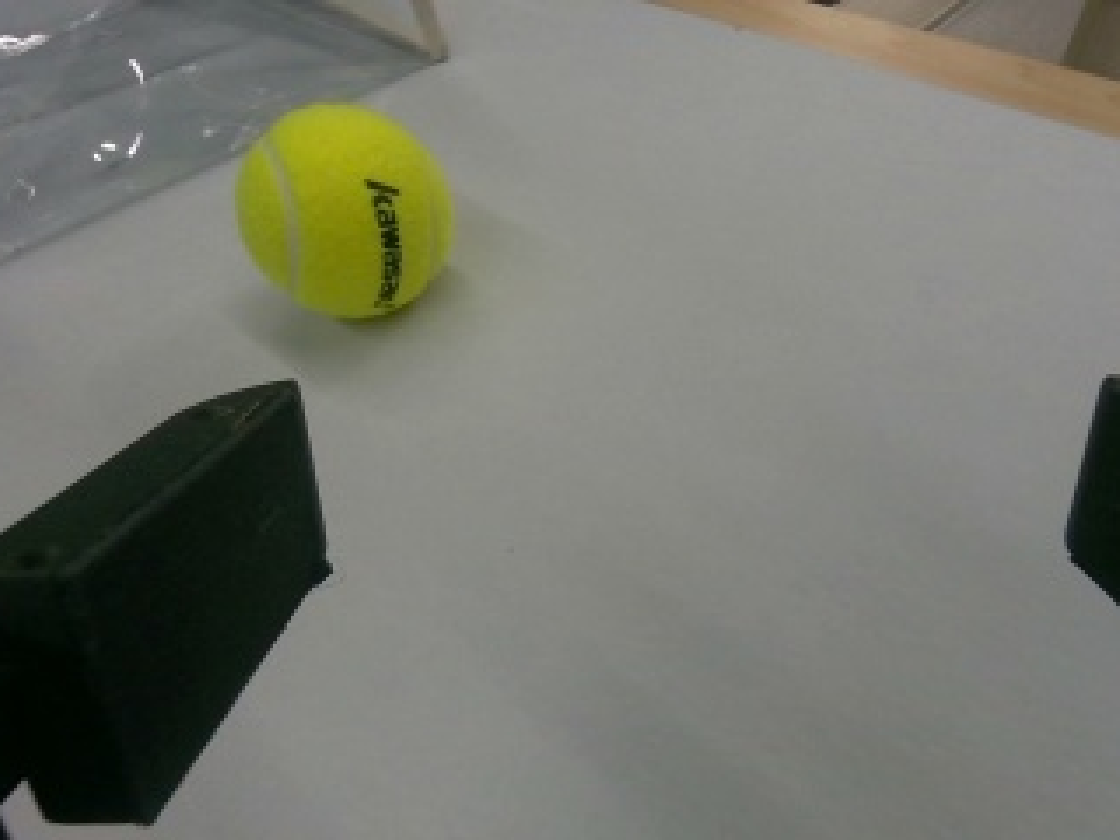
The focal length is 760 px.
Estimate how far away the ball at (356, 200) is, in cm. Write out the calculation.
True size ≈ 6.2 cm
Opposite edges: (276, 281), (417, 140)
Size in the image = √((417 − 276)² + (281 − 140)²) = 199 px
Depth = focal length × true size / size in the image = 760 × 6.2 / 199 = 23.7 cm
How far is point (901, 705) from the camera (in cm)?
17.5
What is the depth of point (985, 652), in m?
0.182
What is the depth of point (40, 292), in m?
0.285
